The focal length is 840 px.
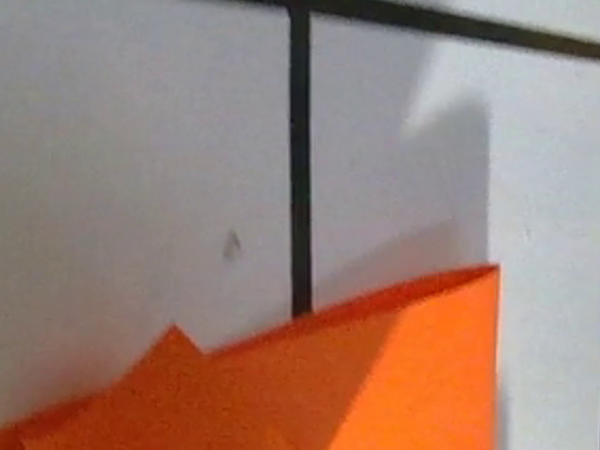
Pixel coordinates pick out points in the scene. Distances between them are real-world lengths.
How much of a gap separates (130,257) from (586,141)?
0.109 metres

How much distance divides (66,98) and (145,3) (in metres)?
0.013

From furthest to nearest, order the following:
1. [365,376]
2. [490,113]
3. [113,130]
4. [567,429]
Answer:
1. [567,429]
2. [490,113]
3. [365,376]
4. [113,130]

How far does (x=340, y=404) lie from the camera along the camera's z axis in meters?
0.101

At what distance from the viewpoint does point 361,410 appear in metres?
0.104

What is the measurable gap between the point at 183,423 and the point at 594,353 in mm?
117

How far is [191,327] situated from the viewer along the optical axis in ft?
0.289

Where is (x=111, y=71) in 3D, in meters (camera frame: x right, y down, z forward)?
(-0.018, -0.014, 0.079)

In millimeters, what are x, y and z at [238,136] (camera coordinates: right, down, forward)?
(-7, -10, 92)

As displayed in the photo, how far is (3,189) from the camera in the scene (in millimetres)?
71

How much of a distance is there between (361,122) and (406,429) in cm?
4.1

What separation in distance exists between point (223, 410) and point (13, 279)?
2.7 centimetres

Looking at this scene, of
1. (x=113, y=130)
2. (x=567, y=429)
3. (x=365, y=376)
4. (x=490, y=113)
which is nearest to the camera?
(x=113, y=130)

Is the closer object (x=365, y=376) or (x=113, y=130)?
(x=113, y=130)

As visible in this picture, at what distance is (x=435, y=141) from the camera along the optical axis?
12.2 cm

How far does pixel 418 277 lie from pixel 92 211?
0.057 m

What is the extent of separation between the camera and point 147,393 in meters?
0.081

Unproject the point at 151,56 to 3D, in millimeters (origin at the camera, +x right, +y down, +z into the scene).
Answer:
(-15, -16, 82)

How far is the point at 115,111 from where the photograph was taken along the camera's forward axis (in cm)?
7.9

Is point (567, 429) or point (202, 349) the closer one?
point (202, 349)

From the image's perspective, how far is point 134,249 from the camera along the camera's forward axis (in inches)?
3.22

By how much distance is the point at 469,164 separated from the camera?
130 millimetres

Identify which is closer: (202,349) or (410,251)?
(202,349)
